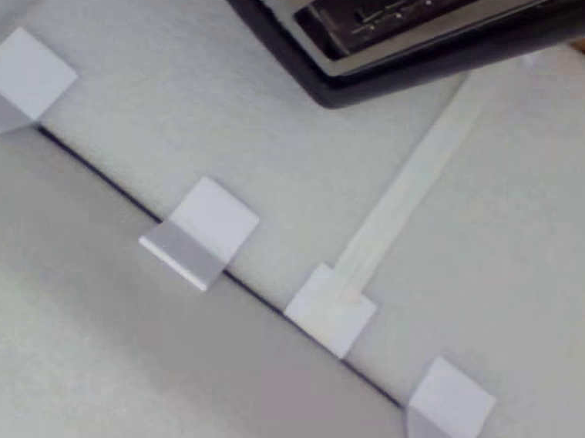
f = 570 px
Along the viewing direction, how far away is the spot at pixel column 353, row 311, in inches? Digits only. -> 21.6
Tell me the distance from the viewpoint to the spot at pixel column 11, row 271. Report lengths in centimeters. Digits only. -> 41.4
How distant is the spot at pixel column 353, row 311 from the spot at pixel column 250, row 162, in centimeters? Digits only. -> 18.4
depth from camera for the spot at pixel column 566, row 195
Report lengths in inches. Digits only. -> 25.3
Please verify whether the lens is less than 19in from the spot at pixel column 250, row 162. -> No.
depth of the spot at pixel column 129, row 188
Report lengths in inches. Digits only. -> 22.4
